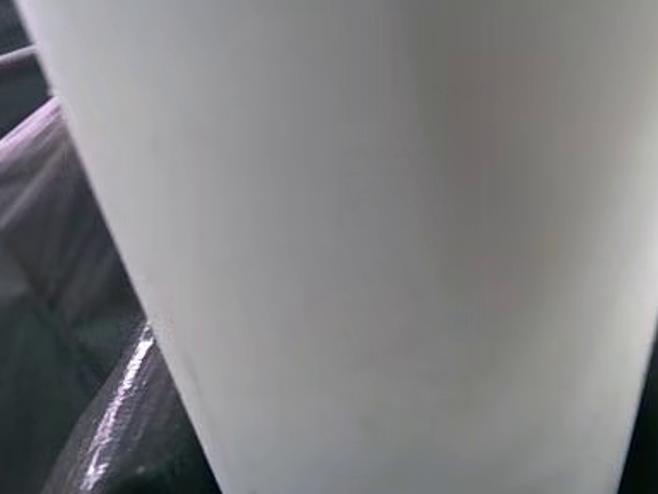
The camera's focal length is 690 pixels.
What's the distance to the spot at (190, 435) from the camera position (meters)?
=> 0.060
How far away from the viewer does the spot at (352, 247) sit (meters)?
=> 0.051
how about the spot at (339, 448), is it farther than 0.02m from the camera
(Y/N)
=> Y
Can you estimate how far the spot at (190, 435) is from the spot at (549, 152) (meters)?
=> 0.037
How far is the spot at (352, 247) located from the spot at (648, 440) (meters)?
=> 0.031
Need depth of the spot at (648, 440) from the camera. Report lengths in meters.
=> 0.059
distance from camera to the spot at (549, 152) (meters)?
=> 0.047
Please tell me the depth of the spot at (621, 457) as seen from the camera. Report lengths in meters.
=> 0.061
